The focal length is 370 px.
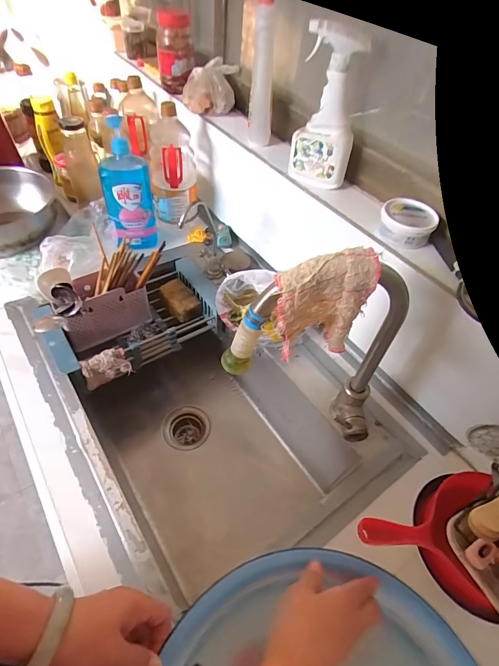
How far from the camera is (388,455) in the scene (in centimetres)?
63.6

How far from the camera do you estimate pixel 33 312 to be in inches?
30.53

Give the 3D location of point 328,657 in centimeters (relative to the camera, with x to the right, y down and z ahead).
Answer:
(6.8, 27.6, 31.1)

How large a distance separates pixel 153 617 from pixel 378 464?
1.354ft

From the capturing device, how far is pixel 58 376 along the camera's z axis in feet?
2.24

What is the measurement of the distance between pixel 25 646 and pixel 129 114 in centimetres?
103.8

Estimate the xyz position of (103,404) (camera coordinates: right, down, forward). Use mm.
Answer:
(-381, 186, 957)

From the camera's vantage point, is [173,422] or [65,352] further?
[173,422]

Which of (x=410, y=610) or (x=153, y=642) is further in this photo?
(x=410, y=610)

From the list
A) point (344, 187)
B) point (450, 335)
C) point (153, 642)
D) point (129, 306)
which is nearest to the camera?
point (153, 642)

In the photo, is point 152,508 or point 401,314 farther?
point 152,508

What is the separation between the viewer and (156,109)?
3.014 feet

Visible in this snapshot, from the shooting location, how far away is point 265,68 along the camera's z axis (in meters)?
0.70

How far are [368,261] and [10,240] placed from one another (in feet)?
2.75

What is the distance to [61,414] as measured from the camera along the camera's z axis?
0.64m

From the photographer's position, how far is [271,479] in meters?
0.80

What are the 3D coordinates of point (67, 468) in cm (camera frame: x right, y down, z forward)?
(-28.8, 21.5, 57.9)

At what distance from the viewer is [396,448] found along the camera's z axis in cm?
64.6

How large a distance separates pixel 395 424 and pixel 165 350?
503 mm

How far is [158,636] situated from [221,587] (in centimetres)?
7.4

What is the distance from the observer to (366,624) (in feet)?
1.19

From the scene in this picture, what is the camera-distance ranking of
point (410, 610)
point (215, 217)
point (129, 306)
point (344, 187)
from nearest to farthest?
point (410, 610) → point (344, 187) → point (129, 306) → point (215, 217)

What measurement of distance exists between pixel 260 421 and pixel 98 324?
0.44 metres
